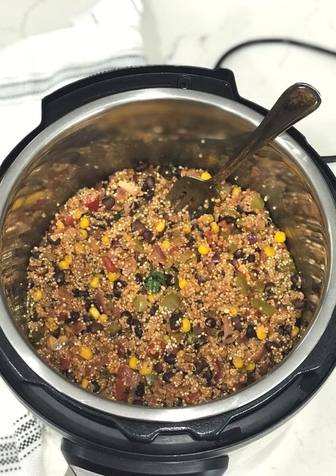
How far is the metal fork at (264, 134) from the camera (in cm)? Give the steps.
Opposite edges: (174, 207), (313, 88)
Actual span ≈ 13.1 cm
Span in the image = sqrt((313 - 174)^2 + (207 - 88)^2) = 183 px
Focal length ≈ 610 px
Depth = focal length * actual span / span in the image = 610 * 13.1 / 183 = 43.7 cm
